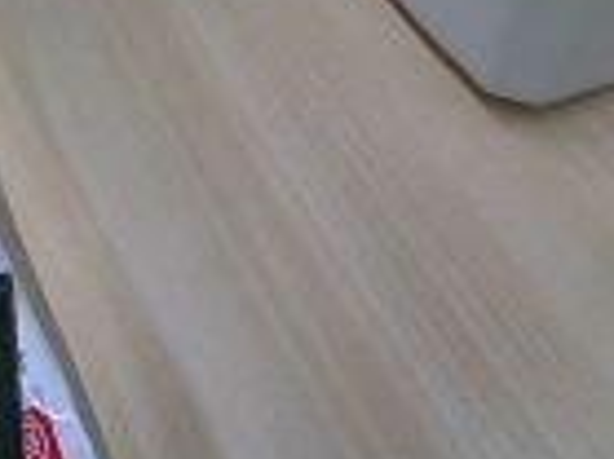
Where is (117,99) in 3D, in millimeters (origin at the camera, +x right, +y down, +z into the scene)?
(-35, -24, 176)

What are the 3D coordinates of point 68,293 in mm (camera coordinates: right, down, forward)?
(-38, 10, 153)

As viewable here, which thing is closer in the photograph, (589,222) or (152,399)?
(152,399)

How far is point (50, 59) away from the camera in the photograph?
0.591 ft

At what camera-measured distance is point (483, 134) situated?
17.5 centimetres

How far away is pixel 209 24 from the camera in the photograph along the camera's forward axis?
0.613 feet

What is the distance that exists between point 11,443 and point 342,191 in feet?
0.293

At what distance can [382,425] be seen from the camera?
14.4 cm

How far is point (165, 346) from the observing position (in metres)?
0.149

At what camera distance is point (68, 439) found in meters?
0.131

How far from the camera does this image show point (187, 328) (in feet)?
0.495

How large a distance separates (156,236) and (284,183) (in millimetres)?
24

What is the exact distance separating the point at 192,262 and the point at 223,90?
3.7cm

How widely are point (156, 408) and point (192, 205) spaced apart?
3.7 cm

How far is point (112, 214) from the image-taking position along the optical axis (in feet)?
0.531

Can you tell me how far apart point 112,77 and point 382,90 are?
0.050 metres

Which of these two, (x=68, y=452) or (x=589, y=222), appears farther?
(x=589, y=222)

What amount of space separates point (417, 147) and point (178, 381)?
0.061 meters

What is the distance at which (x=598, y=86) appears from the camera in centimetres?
17.9

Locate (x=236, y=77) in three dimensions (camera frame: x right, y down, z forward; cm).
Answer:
(-1.3, -2.8, 18.0)
